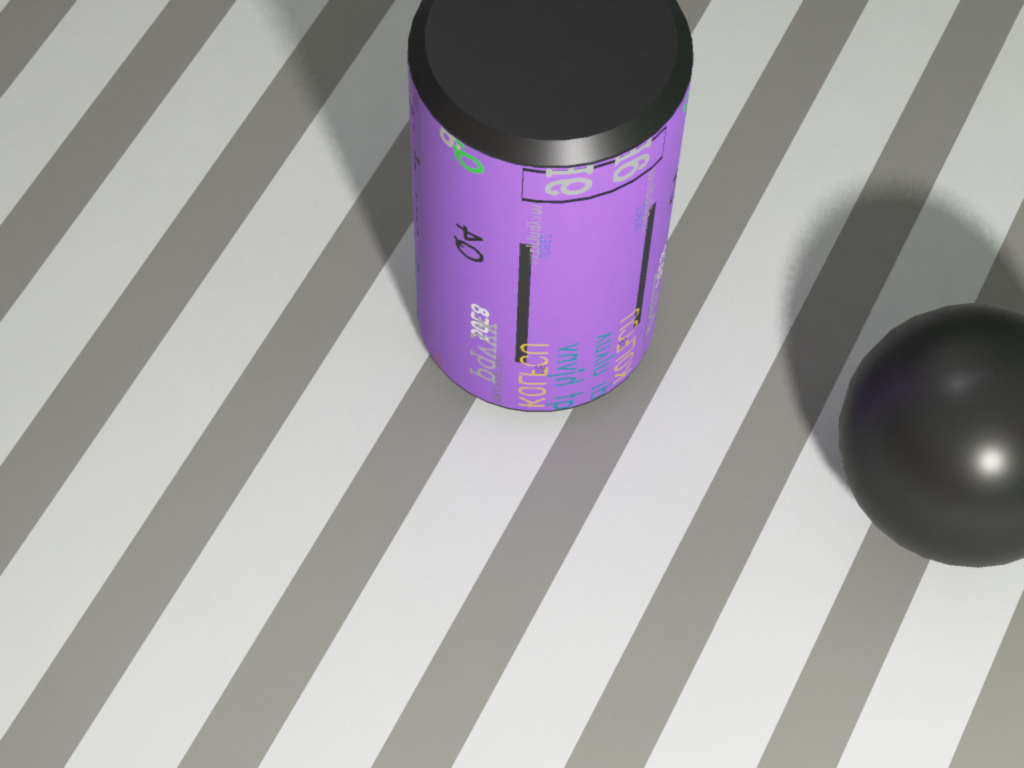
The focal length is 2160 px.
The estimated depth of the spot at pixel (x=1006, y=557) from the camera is 20.9 inches.
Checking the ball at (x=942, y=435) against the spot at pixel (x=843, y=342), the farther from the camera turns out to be the spot at pixel (x=843, y=342).
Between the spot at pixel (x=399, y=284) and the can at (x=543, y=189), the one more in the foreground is the can at (x=543, y=189).
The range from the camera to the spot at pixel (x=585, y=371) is 22.2 inches.
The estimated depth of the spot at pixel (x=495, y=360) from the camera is 22.0 inches.
